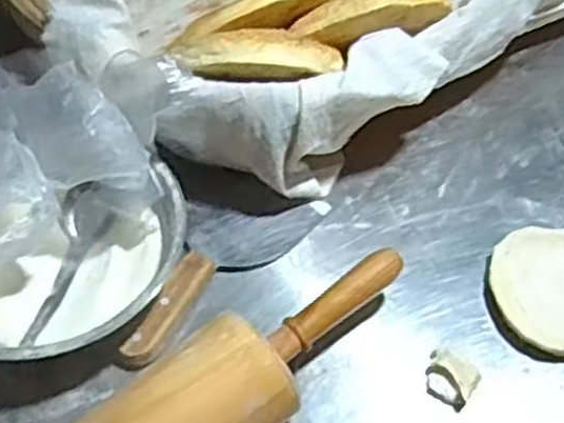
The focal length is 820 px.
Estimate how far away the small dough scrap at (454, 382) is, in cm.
58.3
